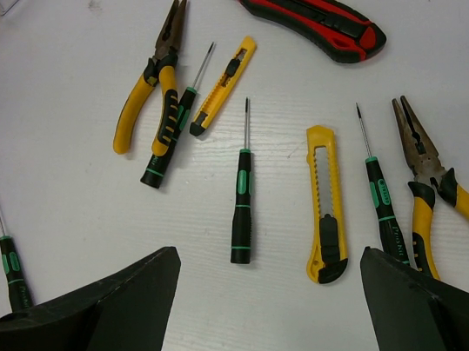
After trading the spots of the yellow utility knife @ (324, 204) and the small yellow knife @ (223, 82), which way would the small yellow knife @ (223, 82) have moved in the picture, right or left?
Right
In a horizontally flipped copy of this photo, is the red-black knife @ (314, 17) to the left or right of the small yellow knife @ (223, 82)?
Left
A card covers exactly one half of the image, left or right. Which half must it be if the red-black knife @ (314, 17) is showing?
Left
